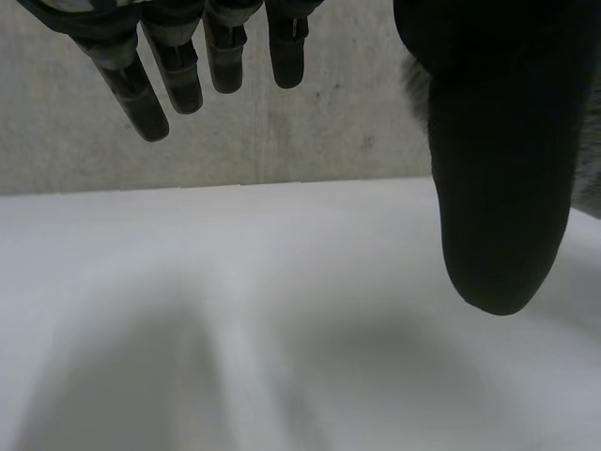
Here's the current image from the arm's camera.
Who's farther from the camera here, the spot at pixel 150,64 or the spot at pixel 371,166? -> The spot at pixel 371,166
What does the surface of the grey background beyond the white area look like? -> It is a mottled grey with faint blotches and small specks, a bit like concrete.
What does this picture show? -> The dark fingers of a robotic hand hang over an empty, smooth white surface with soft shadows on it, with a mottled grey area behind.
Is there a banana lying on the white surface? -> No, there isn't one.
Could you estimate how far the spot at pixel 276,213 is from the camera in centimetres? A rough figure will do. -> Approx. 54 cm
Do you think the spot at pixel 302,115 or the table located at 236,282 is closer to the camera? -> The table located at 236,282
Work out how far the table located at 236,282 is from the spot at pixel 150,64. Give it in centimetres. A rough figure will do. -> Approx. 36 cm
